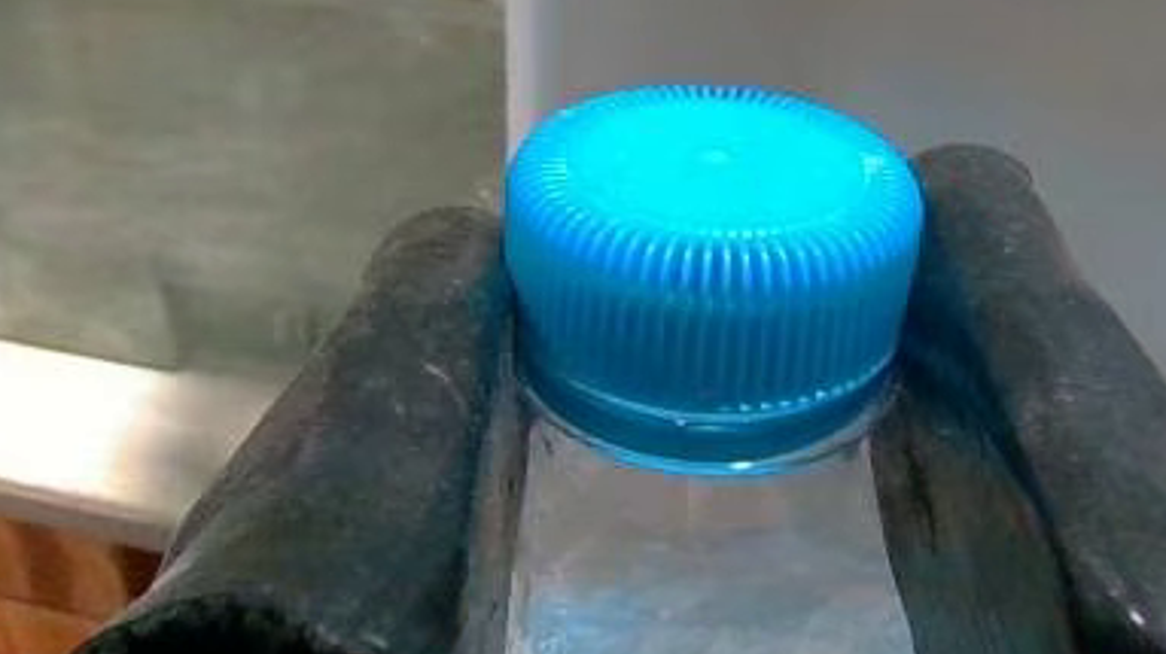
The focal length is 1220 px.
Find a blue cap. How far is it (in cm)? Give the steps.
Location: (713, 241)
Opposite edges: (512, 278), (908, 278)
Span in the image = 908 - 512 = 396 px
True span ~ 2.6 cm
Distance from the camera = focal length * true span / span in the image = 1220 * 2.6 / 396 = 8.0 cm
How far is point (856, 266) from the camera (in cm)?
7.6
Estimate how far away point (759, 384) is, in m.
0.077
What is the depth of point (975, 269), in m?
0.078
